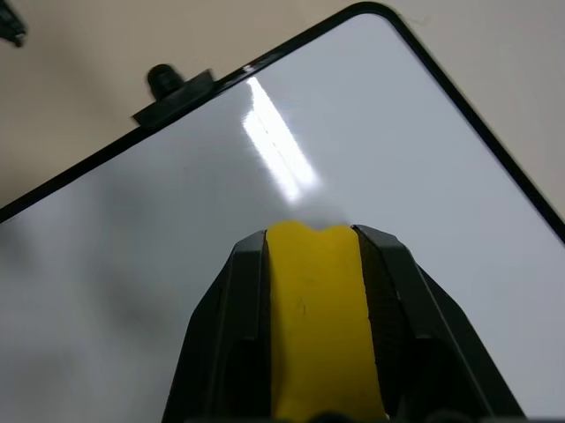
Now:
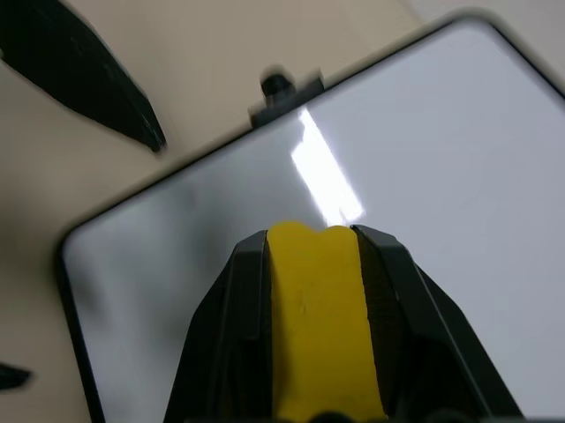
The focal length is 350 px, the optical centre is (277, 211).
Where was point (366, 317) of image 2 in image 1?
on the gripper
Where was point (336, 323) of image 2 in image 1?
moved
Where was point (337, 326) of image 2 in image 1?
moved
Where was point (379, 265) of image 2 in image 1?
on the gripper
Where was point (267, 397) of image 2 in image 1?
on the gripper
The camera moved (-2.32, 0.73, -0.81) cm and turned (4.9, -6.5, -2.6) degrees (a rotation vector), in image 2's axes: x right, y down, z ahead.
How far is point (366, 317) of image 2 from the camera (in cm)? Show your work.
Match in image 1: it moves with the camera, so can't triangulate
Depth: about 8.3 cm
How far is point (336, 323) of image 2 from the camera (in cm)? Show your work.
Match in image 1: it moved, so can't triangulate
Depth: about 8.3 cm
